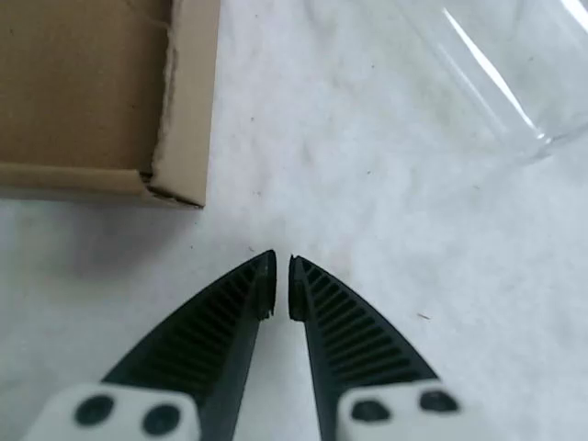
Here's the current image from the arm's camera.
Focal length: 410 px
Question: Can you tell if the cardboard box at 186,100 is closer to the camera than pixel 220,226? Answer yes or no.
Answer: Yes

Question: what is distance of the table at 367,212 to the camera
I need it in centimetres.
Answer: 15.5cm

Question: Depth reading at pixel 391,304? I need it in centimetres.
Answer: 15.3cm

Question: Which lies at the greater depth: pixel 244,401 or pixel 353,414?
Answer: Pixel 244,401

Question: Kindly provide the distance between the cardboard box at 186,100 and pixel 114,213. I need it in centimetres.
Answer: 6.6cm

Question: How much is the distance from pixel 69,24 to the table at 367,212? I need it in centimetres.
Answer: 13.7cm

